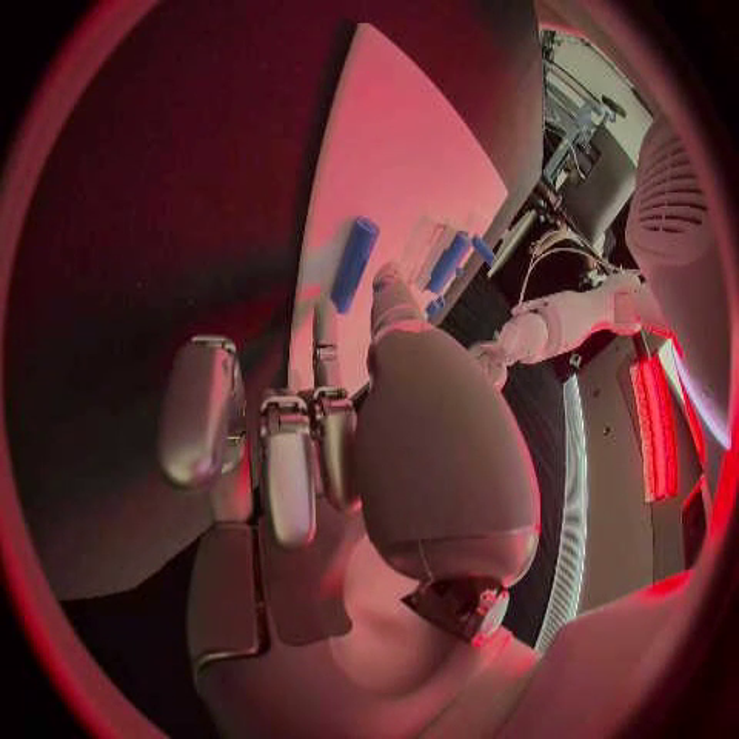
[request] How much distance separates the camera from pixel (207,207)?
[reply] 5.4 cm.
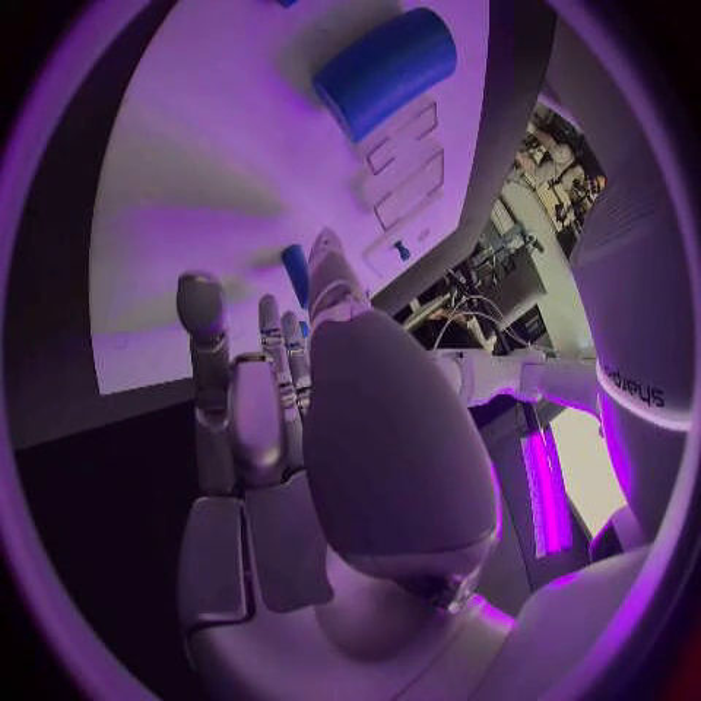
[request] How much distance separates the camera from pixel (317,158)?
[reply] 9.7 cm.
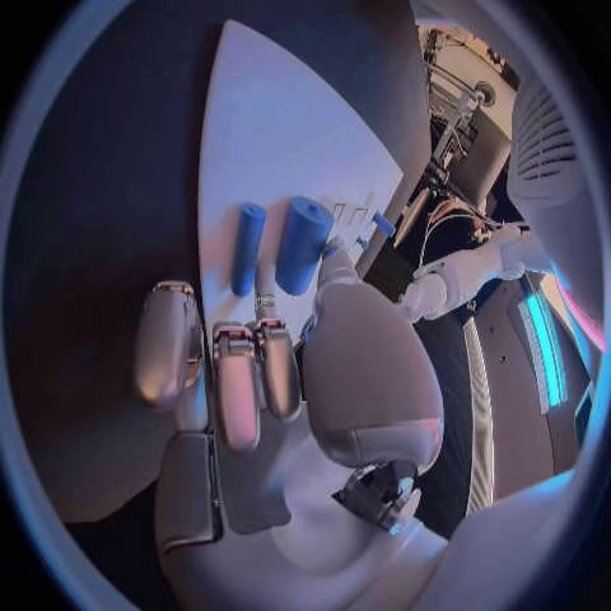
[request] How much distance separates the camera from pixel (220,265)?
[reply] 10.7 cm.
